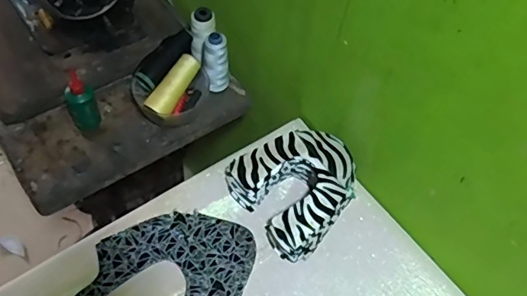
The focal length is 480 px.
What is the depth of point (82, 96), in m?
0.74
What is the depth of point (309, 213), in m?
0.67
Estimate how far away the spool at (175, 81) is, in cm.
78.4
